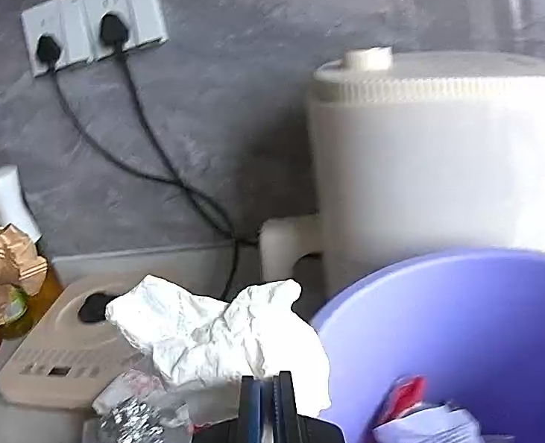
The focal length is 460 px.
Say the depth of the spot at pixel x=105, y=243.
I'd estimate 0.580 m.

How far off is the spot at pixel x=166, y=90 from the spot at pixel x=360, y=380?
0.382 m or so.

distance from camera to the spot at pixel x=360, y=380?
0.226 m from the camera.

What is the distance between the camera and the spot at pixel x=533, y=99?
Depth: 0.229 m.

